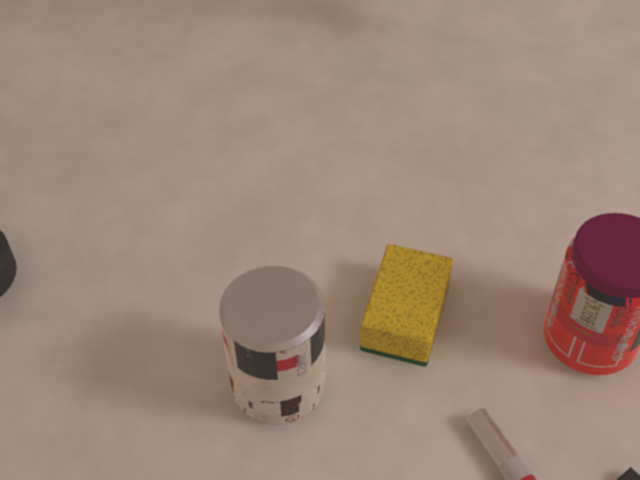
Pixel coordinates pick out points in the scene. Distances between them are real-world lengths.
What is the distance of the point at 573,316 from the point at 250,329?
0.798 ft

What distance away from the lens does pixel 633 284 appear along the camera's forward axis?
0.65 m

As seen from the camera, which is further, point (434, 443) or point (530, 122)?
point (530, 122)

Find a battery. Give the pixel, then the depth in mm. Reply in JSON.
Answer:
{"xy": [498, 446], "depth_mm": 685}

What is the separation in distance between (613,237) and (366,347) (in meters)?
0.21

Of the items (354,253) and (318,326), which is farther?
(354,253)

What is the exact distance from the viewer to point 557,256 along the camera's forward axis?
32.23 inches

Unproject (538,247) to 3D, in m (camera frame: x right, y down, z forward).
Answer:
(0.192, 0.007, 0.825)

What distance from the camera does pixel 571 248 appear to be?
27.36 inches

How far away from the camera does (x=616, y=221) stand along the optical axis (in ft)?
2.26

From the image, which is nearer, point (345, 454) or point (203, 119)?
point (345, 454)

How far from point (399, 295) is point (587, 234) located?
154 mm

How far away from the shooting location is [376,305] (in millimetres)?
740

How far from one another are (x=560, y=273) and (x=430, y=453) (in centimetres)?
16.7

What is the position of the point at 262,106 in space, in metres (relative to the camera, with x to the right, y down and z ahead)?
(-0.058, -0.134, 0.944)

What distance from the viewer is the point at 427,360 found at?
742 mm

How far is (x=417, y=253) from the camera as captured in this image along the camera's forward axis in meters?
0.77

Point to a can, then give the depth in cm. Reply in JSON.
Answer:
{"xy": [274, 343], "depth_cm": 63.4}

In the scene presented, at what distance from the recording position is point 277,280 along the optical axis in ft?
2.19
